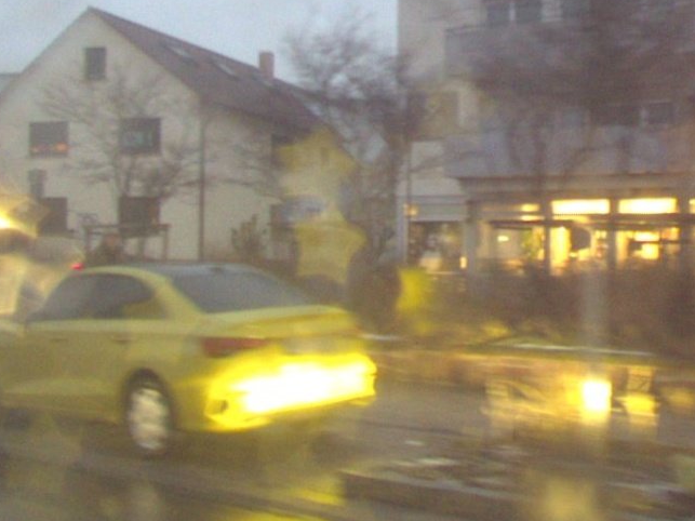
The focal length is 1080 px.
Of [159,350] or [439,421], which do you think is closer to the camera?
[159,350]

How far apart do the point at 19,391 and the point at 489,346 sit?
191 inches

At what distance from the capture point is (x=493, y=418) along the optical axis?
10.5m

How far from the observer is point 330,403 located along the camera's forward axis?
26.4 feet

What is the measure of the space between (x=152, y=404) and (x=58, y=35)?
1299 inches

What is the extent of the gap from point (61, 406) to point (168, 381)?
1514 mm

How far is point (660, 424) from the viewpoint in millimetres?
9524

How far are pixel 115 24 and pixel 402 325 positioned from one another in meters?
28.9

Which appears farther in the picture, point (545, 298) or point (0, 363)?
point (545, 298)

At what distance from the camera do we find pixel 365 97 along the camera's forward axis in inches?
650

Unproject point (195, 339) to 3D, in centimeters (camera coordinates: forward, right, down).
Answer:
(782, -109, 55)

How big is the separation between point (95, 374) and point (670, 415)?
510 cm

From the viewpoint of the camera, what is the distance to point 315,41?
15.0 meters

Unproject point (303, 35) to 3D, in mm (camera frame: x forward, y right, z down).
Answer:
(13638, -551, -2783)

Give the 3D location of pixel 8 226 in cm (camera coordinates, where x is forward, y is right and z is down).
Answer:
(2732, -845, -83)

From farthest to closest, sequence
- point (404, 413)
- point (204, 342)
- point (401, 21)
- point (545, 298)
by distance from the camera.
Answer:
point (401, 21) > point (545, 298) > point (404, 413) > point (204, 342)

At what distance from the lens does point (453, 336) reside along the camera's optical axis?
12.0 m

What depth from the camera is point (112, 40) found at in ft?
124

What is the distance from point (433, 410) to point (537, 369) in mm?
1264

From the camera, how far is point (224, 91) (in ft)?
134

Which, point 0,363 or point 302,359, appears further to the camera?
point 0,363

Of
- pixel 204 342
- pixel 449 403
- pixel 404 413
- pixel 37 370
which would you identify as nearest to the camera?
pixel 204 342

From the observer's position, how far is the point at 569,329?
13452 mm
